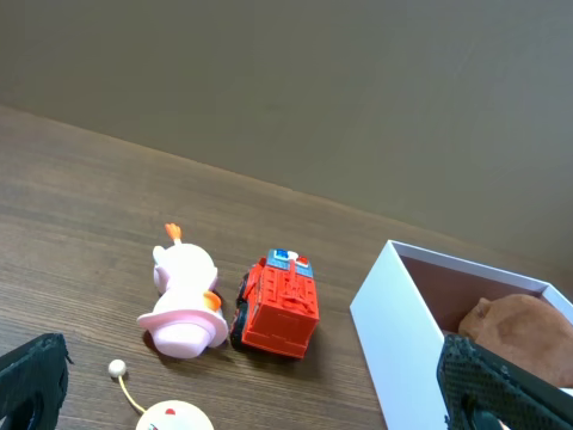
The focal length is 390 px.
Is the brown plush toy left or right of the gripper, and by how much? (in centimeters) Number only. Positive means right. Answer: 23.6
How far should the end effector advance along its axis to be level with the brown plush toy? (in centimeters) Number only. Answer: 19.9
